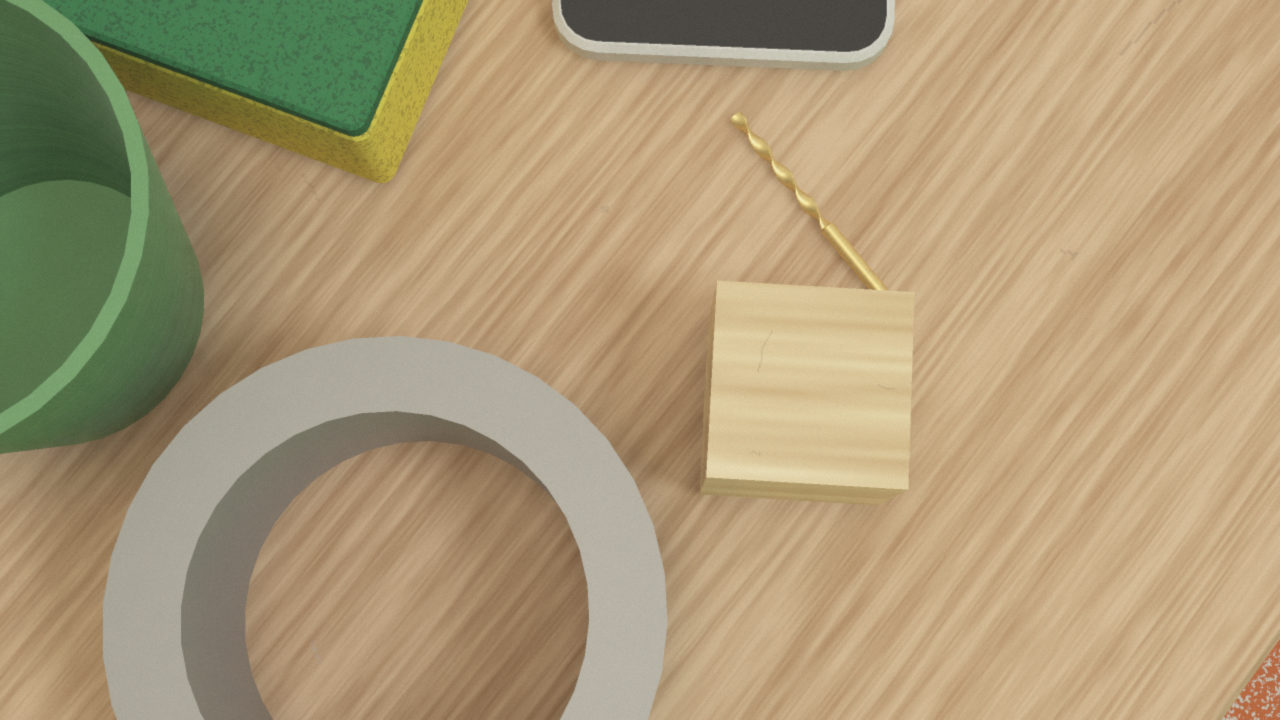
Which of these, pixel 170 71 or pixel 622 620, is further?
pixel 170 71

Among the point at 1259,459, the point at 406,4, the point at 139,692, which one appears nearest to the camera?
the point at 139,692

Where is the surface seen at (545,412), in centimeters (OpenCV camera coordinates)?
(-1.8, 1.0, 29.7)

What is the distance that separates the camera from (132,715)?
0.288 metres

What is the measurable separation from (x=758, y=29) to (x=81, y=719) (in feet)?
0.692

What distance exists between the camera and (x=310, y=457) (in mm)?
322

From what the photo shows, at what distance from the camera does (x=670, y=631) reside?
0.338 m

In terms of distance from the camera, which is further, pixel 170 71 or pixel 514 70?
pixel 514 70

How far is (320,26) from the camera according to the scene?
0.318m

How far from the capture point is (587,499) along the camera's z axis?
29.5 centimetres

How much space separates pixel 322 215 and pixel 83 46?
87 millimetres

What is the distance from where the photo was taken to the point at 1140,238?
352 millimetres

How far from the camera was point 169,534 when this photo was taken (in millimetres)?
293

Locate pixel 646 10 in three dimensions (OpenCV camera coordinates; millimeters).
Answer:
(1, -79, 353)

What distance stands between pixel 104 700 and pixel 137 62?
136 millimetres

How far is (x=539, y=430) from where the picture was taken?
0.297m

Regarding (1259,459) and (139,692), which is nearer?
(139,692)

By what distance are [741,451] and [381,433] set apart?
77 mm

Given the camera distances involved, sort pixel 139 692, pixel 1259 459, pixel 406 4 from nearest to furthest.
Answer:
pixel 139 692 → pixel 406 4 → pixel 1259 459

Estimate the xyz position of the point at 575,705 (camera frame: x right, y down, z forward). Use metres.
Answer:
(-0.012, 0.064, 0.288)

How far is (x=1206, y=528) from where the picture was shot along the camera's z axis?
34.1 cm

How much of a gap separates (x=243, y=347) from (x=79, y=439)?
0.041m

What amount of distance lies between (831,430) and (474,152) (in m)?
0.109
